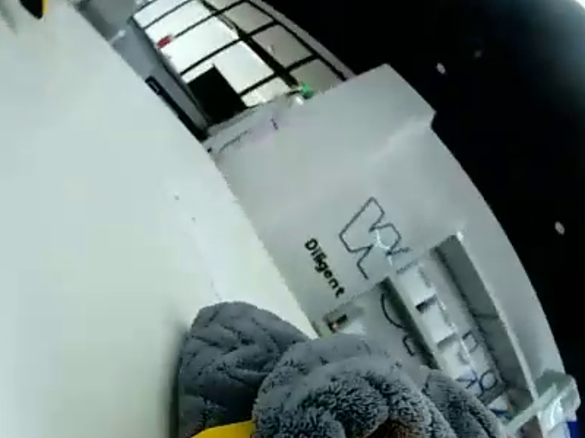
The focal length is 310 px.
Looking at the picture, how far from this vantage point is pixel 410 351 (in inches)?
91.80

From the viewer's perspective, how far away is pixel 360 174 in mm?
2711

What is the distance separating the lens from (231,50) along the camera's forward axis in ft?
13.325

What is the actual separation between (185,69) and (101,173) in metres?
4.732

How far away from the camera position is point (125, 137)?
30.8cm

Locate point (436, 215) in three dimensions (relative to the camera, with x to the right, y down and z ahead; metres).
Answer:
(1.322, -0.080, 2.635)

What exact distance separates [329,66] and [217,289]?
4.098 meters

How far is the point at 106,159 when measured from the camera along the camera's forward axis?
0.757 feet

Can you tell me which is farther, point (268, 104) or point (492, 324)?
point (268, 104)

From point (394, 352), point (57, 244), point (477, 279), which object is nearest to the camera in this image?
point (57, 244)

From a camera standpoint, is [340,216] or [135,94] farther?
[340,216]

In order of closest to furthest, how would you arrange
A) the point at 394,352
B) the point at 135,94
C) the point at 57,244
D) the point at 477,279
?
the point at 57,244 < the point at 135,94 < the point at 477,279 < the point at 394,352

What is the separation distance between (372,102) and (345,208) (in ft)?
3.544

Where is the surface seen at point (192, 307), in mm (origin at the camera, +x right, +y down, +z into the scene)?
(-79, 67, 223)

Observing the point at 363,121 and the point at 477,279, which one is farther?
the point at 363,121

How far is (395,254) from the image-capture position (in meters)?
2.579

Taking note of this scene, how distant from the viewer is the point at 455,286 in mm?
2398

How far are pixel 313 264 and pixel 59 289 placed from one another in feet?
8.480

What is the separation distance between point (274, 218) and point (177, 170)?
88.90 inches

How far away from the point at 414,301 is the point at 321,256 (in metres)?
0.920

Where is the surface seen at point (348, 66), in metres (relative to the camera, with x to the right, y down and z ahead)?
(0.724, -2.072, 3.702)

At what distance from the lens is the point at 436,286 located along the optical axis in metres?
2.450

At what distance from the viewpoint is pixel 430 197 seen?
105.26 inches
